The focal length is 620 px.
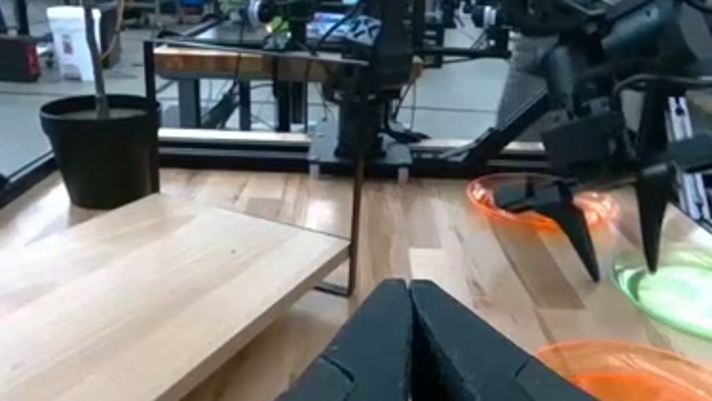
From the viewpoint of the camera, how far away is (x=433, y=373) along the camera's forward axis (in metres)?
0.08

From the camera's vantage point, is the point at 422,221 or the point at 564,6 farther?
the point at 422,221

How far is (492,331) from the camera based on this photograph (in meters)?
0.08

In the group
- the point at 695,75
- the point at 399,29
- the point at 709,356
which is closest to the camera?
the point at 709,356

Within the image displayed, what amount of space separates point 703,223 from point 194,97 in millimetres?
1552

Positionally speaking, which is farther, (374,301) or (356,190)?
(356,190)

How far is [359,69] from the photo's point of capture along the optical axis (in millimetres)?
705

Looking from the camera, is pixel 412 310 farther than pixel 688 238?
No

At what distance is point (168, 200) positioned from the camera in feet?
1.79

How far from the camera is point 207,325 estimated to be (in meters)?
0.36

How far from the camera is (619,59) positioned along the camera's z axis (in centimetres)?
49.8

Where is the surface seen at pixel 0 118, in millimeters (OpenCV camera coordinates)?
(-2242, -515, 3864)

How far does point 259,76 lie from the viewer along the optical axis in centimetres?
174.3

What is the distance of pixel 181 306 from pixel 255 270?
0.06m

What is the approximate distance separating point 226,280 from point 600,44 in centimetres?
36.6

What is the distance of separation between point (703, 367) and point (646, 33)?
25.3cm

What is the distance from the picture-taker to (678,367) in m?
0.40

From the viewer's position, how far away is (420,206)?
2.211ft

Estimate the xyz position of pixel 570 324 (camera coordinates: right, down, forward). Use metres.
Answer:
(0.162, 0.093, 0.462)

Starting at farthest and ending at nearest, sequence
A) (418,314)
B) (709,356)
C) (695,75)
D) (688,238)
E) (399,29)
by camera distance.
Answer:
(399,29), (688,238), (695,75), (709,356), (418,314)

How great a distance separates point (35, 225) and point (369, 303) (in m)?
0.59

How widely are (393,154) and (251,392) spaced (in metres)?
0.44

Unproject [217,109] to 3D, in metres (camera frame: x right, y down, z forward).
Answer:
(-0.482, -0.317, 2.144)
